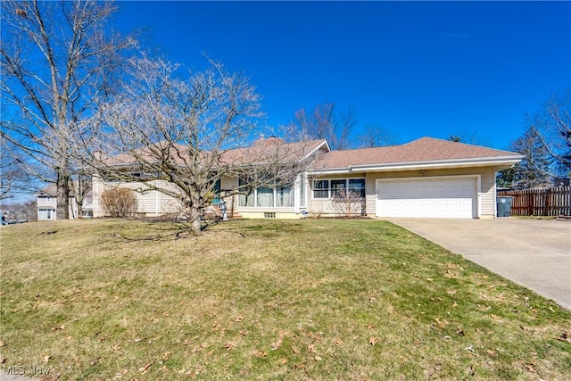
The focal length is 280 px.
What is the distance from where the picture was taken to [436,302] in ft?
11.6

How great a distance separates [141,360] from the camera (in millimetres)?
2885

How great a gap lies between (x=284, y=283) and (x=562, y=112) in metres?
32.0

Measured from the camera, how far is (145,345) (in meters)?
3.12

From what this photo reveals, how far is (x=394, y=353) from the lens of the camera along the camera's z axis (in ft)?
8.79

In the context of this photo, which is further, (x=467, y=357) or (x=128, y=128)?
(x=128, y=128)

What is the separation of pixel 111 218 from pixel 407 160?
15.4 meters

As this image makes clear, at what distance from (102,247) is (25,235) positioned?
4.85 meters

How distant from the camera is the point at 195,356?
9.40 feet

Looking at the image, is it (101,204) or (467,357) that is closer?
(467,357)

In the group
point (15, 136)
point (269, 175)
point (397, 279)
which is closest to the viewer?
point (397, 279)

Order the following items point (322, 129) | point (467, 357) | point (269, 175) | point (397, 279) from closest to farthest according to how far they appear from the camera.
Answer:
point (467, 357), point (397, 279), point (269, 175), point (322, 129)

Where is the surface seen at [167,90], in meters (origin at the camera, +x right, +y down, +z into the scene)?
(-2.73, -2.31, 6.54)

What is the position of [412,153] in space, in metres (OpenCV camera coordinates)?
(6.37, -1.88, 14.17)

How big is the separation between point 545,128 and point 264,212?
27.8 meters

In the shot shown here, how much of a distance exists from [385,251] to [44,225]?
530 inches

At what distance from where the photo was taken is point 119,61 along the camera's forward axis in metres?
15.9

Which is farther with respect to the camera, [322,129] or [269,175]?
[322,129]

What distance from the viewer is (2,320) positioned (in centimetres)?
391

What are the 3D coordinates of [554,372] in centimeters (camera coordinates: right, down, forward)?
(218, 147, 229)

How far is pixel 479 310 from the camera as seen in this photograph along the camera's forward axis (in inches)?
130

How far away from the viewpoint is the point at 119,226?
34.4 feet

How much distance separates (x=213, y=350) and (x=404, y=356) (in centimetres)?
188
